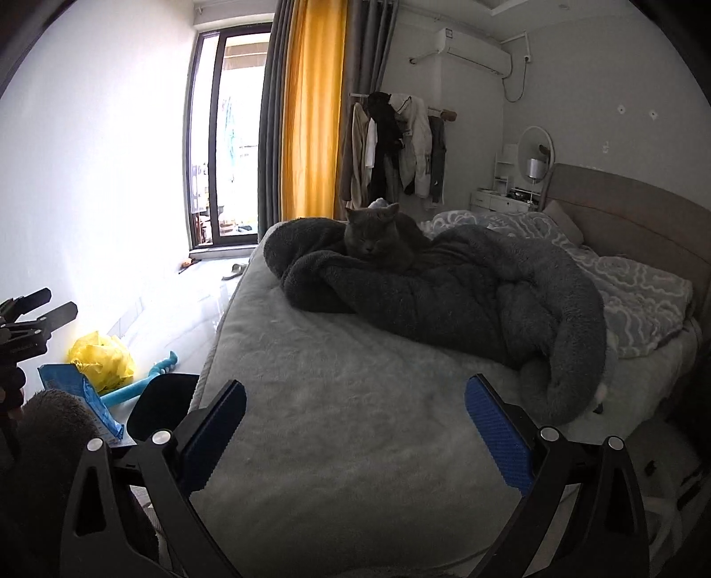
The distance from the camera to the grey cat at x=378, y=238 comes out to 54cm.
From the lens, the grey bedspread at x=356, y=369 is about 39cm away.
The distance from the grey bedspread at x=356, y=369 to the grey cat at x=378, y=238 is 27cm.
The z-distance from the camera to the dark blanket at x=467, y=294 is 48cm.
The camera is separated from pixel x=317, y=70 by 155cm.
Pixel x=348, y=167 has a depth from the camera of 179cm.
